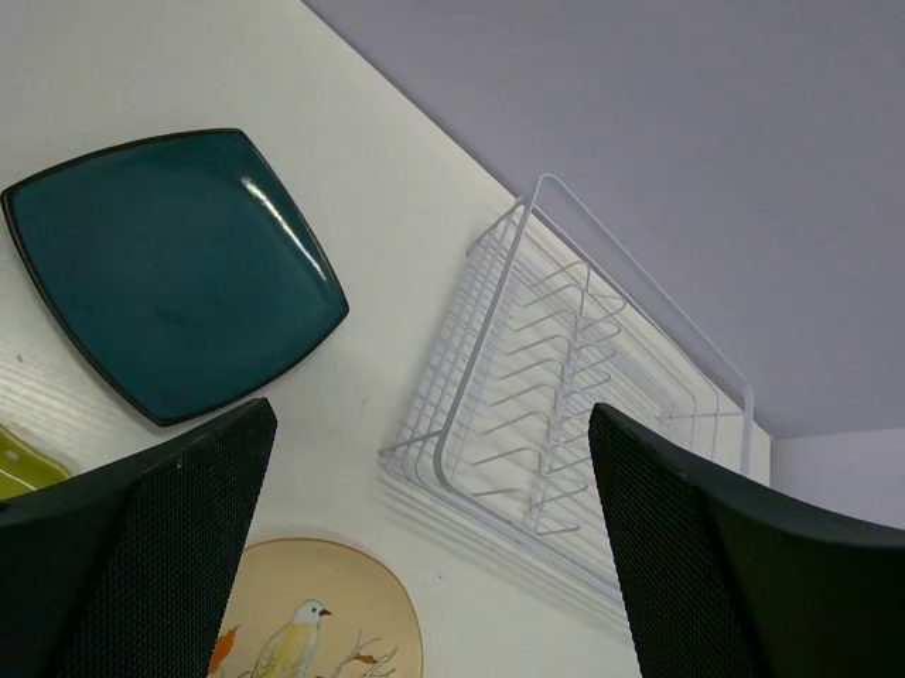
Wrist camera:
Measured against the claw, the dark teal square plate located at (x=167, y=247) lies left.
For the fingertips to be even with the dark teal square plate, the arm must advance 207 mm.
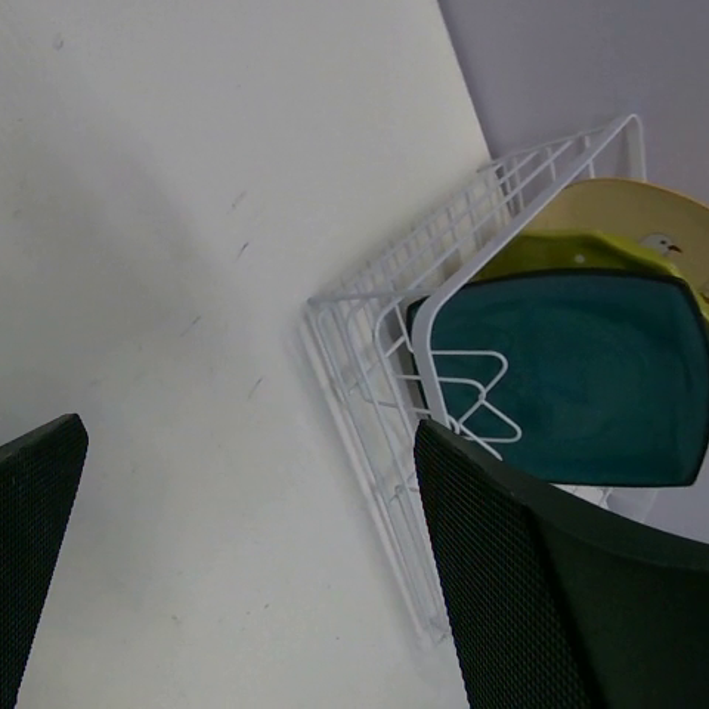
Measured against the claw, the round beige plate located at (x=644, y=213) lies right.
For the fingertips to be even with the round beige plate, the arm must advance 269 mm.
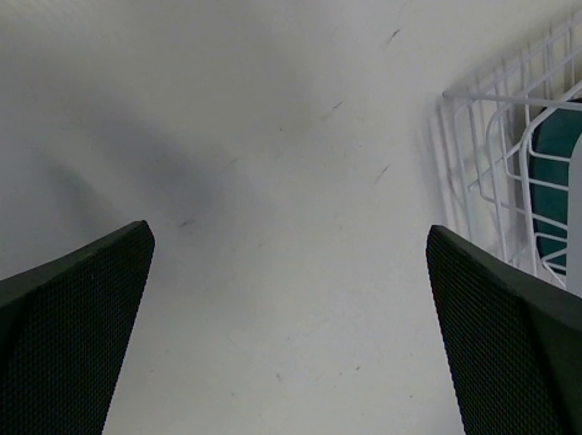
Measured against the claw, the rack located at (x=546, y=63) lies right.
For the fingertips to be even with the rack, the arm must advance 228 mm.
